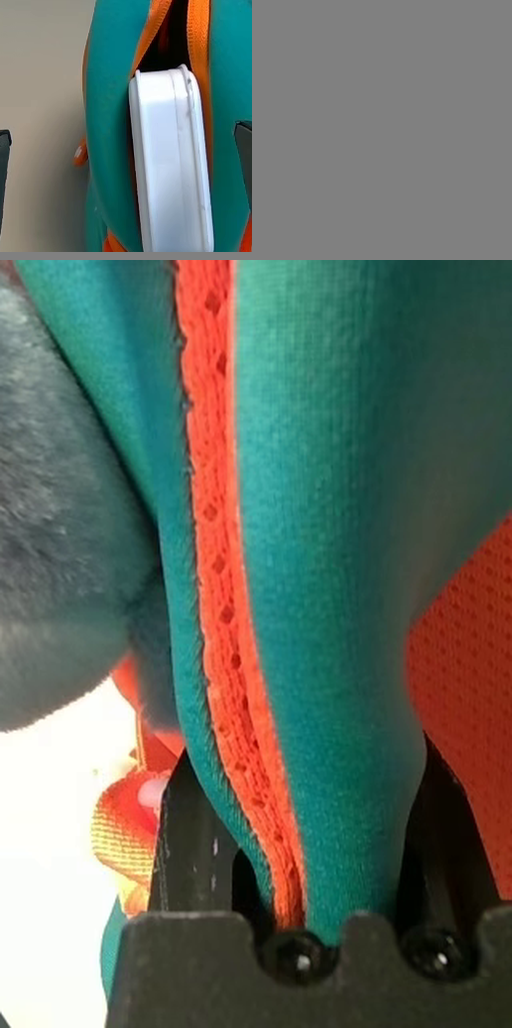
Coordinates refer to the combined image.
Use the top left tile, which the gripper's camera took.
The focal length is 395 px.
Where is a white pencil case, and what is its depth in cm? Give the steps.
Location: (173, 164)
Edges: (135, 170), (206, 164)
Size in pixels = sqrt((206 - 135)^2 + (170 - 164)^2) = 71 px
True size: about 2.8 cm
Depth = focal length * true size / size in pixels = 395 * 2.8 / 71 = 15.6 cm
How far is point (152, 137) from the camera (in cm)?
15.6
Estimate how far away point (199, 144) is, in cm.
15.5
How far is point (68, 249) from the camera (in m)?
0.321
